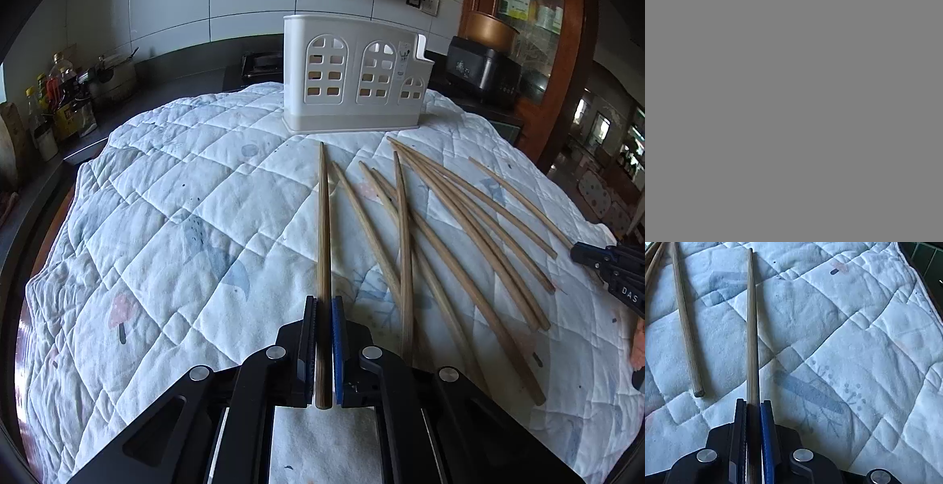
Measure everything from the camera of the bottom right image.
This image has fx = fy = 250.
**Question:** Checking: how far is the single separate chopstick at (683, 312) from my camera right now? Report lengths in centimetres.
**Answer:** About 17.1cm.

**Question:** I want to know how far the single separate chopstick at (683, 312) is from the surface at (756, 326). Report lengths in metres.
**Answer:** About 0.058m.

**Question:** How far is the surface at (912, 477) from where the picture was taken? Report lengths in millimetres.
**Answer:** About 129mm.

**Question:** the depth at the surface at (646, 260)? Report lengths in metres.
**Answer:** About 0.201m.

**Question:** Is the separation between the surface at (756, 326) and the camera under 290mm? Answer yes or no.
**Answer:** Yes.

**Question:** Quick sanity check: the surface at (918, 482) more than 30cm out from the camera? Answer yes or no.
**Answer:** No.

